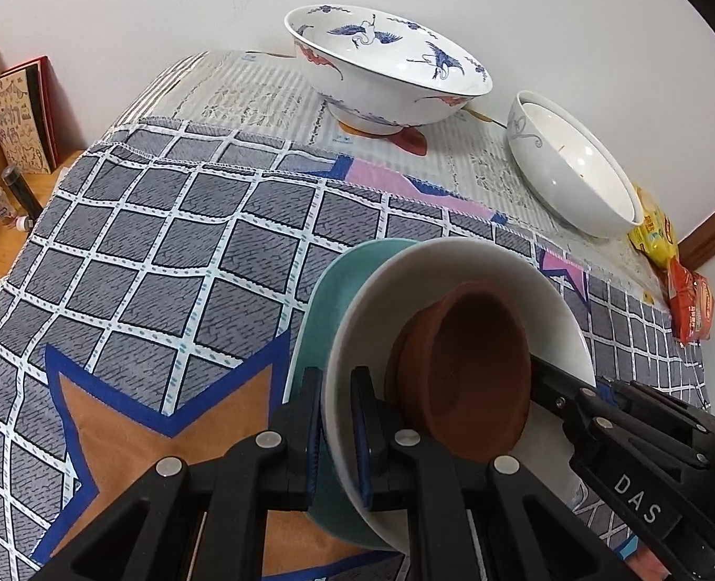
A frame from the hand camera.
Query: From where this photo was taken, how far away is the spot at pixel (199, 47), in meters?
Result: Estimated at 0.28 meters.
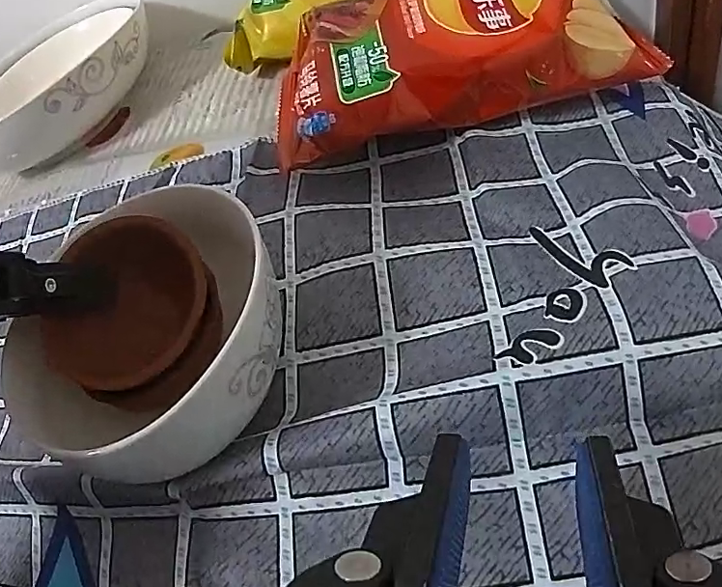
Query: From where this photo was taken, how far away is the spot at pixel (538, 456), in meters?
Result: Estimated at 0.19 meters.
